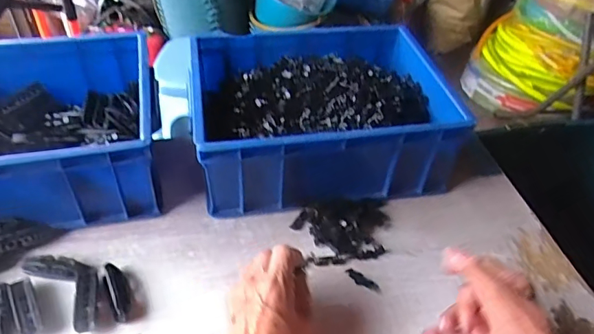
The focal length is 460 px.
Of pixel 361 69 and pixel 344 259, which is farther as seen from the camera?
pixel 361 69

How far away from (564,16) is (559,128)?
1.56 metres

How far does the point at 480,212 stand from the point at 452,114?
139 mm

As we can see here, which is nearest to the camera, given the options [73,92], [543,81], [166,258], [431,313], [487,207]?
[431,313]

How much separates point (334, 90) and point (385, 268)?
0.26 metres

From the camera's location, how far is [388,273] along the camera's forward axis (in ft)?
1.80

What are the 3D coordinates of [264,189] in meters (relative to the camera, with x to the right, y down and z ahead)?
(-0.041, 0.028, 0.579)

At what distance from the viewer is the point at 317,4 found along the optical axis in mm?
1683

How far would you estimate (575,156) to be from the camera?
95.0cm

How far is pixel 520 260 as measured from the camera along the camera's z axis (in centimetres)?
57.6

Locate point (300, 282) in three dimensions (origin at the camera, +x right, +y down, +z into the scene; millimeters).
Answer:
(3, 116, 466)

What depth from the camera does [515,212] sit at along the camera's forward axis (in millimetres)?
633

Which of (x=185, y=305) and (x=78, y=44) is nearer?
(x=185, y=305)

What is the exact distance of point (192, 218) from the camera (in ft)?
1.97

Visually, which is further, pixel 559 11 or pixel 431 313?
pixel 559 11

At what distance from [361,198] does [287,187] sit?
0.10 m

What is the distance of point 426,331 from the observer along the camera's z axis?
18.97 inches

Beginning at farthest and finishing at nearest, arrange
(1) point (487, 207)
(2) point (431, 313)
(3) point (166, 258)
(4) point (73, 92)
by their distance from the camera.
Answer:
(4) point (73, 92) → (1) point (487, 207) → (3) point (166, 258) → (2) point (431, 313)

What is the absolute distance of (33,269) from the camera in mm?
517

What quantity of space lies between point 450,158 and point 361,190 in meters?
0.12

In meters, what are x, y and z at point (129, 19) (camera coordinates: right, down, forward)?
(-0.628, -0.553, 1.743)

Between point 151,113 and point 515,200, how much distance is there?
49.9cm

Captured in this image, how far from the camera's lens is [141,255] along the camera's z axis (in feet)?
1.80
